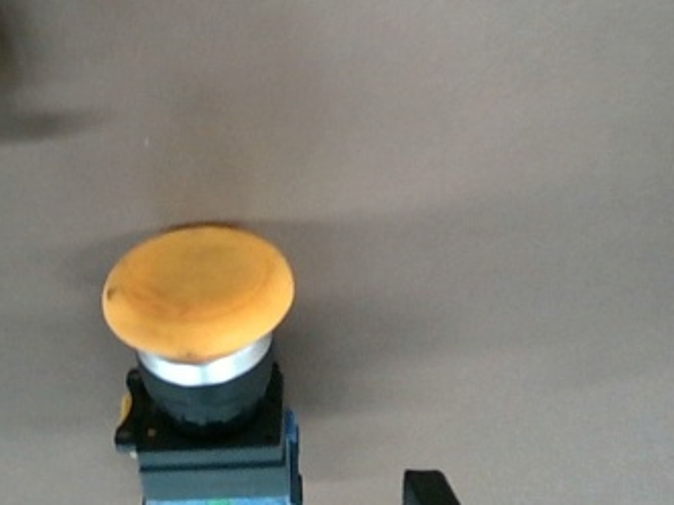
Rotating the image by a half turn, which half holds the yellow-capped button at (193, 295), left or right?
right

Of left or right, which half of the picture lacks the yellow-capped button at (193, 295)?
right

